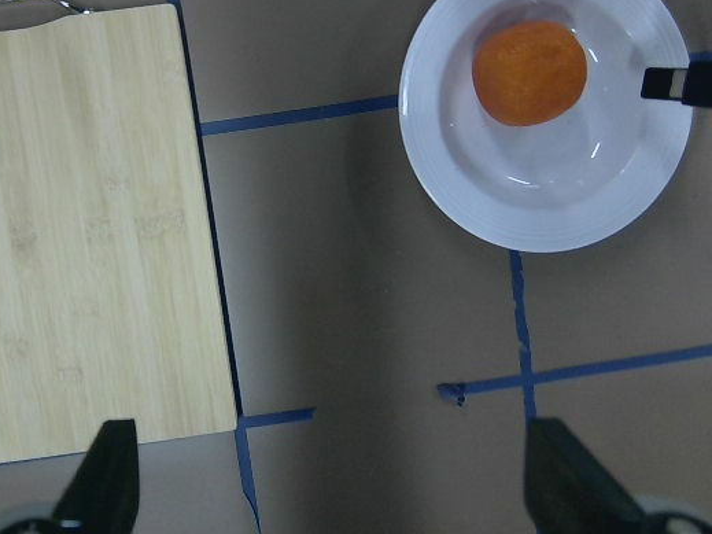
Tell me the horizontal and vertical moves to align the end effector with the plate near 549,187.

198 millimetres to the right, then 34 millimetres up

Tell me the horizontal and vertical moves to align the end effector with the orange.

157 millimetres to the right, then 121 millimetres up

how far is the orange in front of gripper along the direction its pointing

289 millimetres

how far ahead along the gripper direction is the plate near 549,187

344 millimetres

